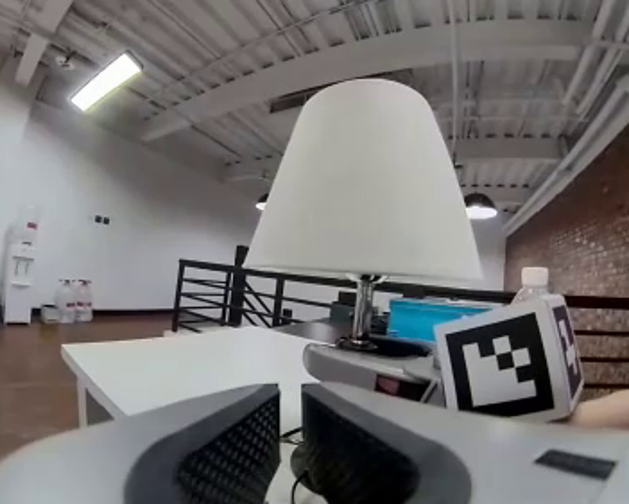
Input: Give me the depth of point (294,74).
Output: 2.11 m
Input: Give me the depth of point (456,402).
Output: 0.13 m
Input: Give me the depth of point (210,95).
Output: 2.55 m
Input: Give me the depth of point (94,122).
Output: 2.49 m
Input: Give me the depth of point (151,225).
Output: 3.44 m
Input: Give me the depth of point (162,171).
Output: 3.51 m
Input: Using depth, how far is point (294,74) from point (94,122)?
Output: 2.56 m
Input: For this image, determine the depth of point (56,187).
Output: 2.21 m
